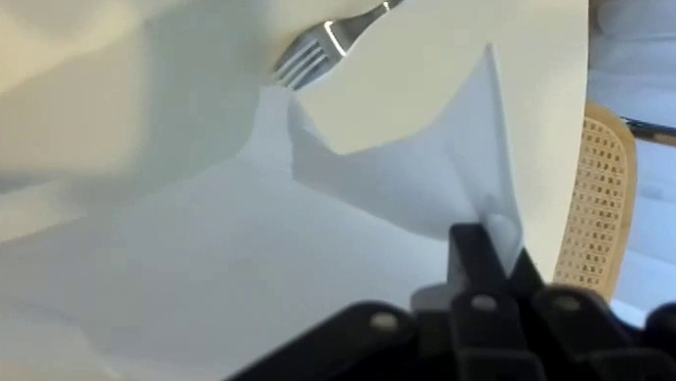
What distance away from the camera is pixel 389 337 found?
4.54 inches

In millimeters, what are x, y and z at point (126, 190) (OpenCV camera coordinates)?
(-118, 0, 401)

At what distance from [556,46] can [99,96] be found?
0.979ft

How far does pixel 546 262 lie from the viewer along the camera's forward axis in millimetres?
520

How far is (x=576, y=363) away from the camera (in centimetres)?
10.8

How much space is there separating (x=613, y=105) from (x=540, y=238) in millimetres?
927

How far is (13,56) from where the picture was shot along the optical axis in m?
0.368

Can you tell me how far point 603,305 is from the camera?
5.02 inches

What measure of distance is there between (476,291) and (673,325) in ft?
0.109

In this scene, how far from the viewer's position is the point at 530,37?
0.478 m

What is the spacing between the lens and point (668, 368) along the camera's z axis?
10.0 cm

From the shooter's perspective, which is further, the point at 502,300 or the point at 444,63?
the point at 444,63

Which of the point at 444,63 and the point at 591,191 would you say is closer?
the point at 444,63

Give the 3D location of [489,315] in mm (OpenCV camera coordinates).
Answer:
(26, 22, 123)

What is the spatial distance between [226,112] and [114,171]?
2.77 inches

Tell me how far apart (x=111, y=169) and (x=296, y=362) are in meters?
0.313

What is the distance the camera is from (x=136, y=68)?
0.391 m

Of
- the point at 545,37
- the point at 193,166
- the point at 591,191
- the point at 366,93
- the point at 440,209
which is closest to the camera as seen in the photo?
the point at 440,209

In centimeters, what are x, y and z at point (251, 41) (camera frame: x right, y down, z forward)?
(-5.0, -8.5, 41.1)

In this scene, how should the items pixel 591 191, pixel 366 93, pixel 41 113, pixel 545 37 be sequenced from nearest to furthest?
1. pixel 41 113
2. pixel 366 93
3. pixel 545 37
4. pixel 591 191

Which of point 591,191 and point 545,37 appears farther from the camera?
point 591,191

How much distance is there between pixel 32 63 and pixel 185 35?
8.0 centimetres

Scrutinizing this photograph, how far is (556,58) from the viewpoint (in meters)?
0.489
